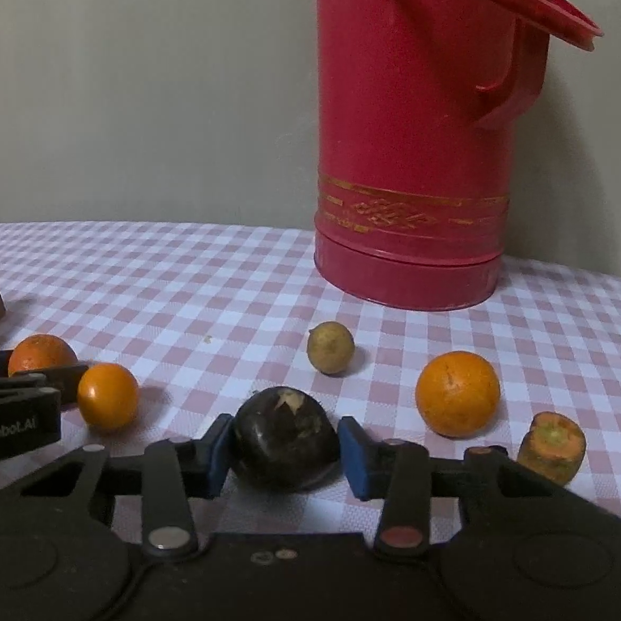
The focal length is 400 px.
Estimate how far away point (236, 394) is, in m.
0.20
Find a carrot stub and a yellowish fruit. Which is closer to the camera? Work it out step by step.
Carrot stub: at (552, 446), depth ≈ 13.3 cm
Yellowish fruit: at (330, 347), depth ≈ 19.4 cm
Compare the depths: 13.3 < 19.4
Closer: carrot stub
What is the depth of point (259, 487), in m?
0.15
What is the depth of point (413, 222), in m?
0.23
